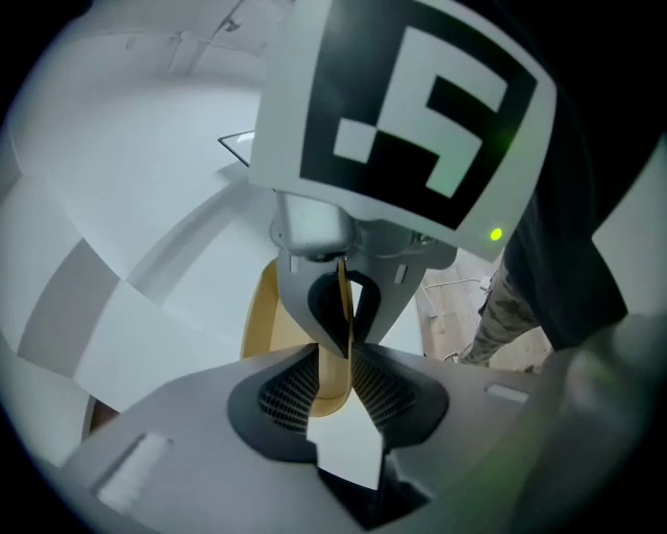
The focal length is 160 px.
The spot at pixel (381, 299) lies at roughly 12.0 cm from the camera.
Depth-wise, of the spot at pixel (471, 336) and the spot at pixel (217, 363), the nearer is the spot at pixel (217, 363).
The spot at pixel (217, 363) and the spot at pixel (241, 312) are 34.0 cm apart.
